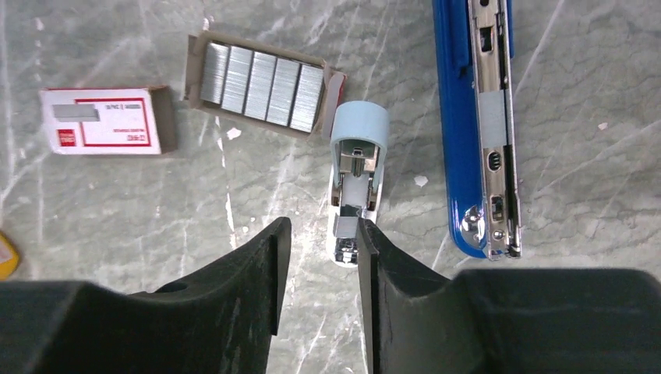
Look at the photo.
Question: need distance the staples near 258,85 to the red-and-white box near 105,120
In cm, please.
Answer: Approximately 9.0cm.

Question: What's the z-distance of the blue stapler near 475,125 from the camera, in cm?
Answer: Approximately 17.1cm.

Question: What's the camera depth reading for the surface at 366,276, in cm?
Answer: Approximately 11.6cm.

Question: What's the length of the vector from the surface at 265,281 to the blue stapler near 475,125, in cm?
Answer: Approximately 12.8cm.

